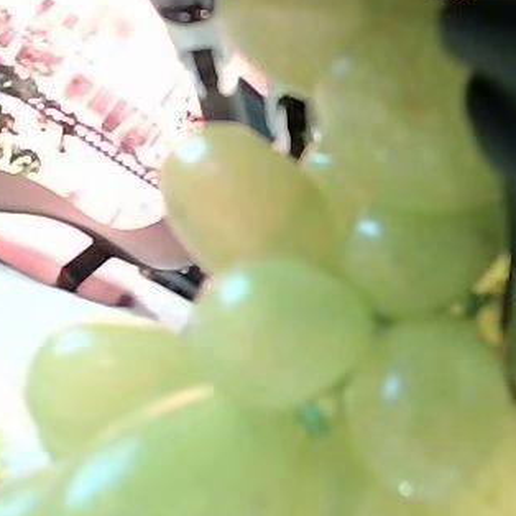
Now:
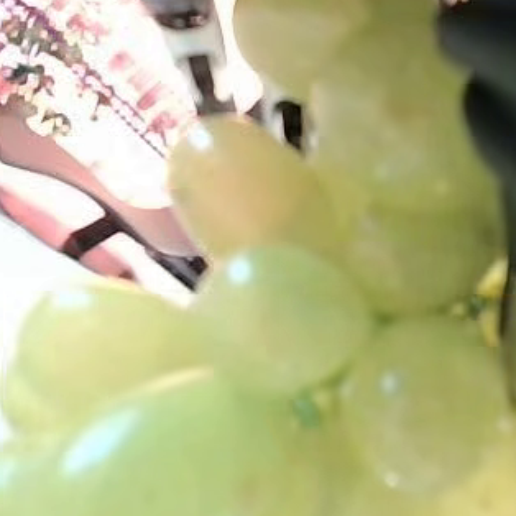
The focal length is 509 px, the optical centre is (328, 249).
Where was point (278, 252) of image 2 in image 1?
moved
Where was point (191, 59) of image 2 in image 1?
on the gripper
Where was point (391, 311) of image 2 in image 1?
moved
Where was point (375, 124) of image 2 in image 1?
moved
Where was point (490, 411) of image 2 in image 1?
moved
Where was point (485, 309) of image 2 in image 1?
moved
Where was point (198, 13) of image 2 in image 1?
on the gripper
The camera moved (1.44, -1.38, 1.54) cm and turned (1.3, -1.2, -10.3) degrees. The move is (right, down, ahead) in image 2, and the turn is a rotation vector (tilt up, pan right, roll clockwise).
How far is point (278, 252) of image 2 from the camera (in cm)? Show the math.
Same point in image 1: it moved, so can't triangulate
Depth ~ 6.6 cm
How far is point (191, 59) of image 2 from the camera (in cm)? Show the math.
Same point in image 1: it moves with the camera, so can't triangulate
Depth ~ 9.9 cm
